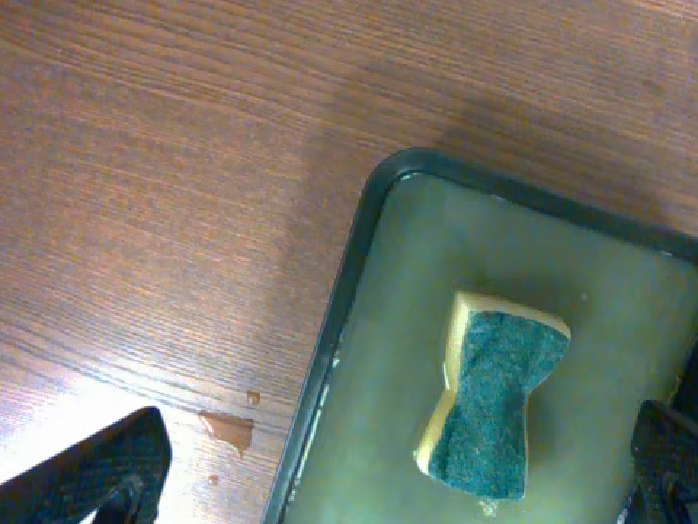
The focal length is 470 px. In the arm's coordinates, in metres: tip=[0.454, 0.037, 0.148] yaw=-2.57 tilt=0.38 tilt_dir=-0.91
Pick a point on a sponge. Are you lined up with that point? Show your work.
Sponge: at (508, 339)
Spot straight below the gripper: (412, 306)
Offset right in the picture ≈ 0.045 m
Offset up in the picture ≈ -0.011 m
Picture right, in the arm's axes = (cos(yaw), sin(yaw)) = (cos(-2.57), sin(-2.57)) = (-0.841, -0.541)
Picture up, in the arm's axes = (-sin(yaw), cos(yaw)) = (0.541, -0.841)
Move = offset right × picture right + offset up × picture up = 0.045 × (-0.841, -0.541) + (-0.011) × (0.541, -0.841) = (-0.044, -0.015) m
Goal = tip + move = (0.454, 0.037) + (-0.044, -0.015) = (0.410, 0.022) m
Distance to move = √((-0.044)² + (-0.015)²) = 0.046 m
Lined up (within 0.02 m)? 0.046 ≥ 0.02, so no
